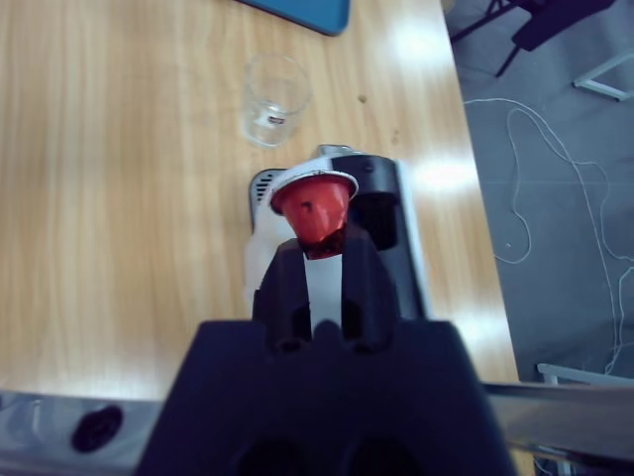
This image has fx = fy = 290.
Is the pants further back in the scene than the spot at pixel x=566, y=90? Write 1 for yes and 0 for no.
Can't see any pants
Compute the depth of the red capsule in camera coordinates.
Approx. 109 millimeters
